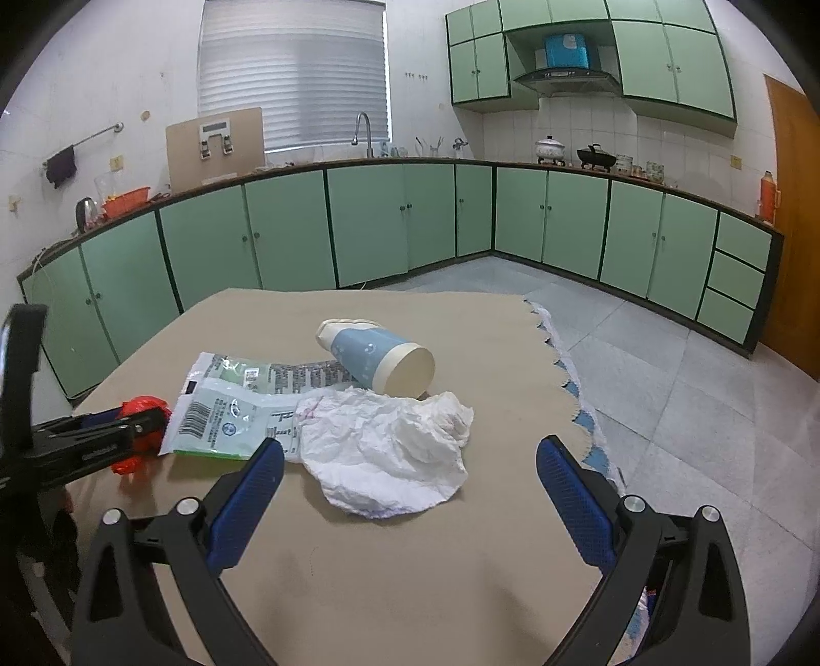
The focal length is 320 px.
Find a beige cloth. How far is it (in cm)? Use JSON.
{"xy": [479, 579], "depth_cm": 12.6}
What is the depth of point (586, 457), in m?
0.182
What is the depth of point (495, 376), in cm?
26.7
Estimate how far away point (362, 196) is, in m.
1.617
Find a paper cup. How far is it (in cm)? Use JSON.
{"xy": [394, 366], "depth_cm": 21.7}
